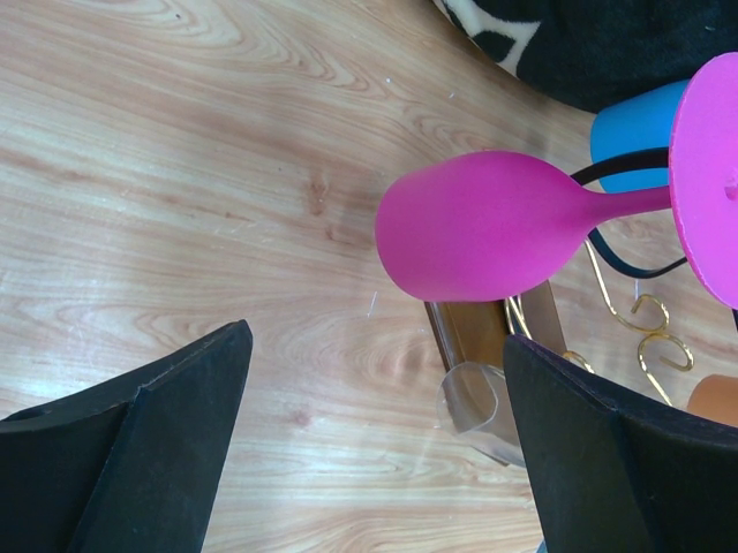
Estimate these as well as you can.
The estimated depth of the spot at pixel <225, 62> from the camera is 12 inches.
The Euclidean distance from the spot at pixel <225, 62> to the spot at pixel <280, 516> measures 13 inches.
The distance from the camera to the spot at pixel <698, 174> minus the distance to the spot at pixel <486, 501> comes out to -12 inches.
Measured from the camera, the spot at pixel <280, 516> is 13 inches away.
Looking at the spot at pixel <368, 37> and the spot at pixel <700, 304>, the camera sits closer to the spot at pixel <368, 37>.
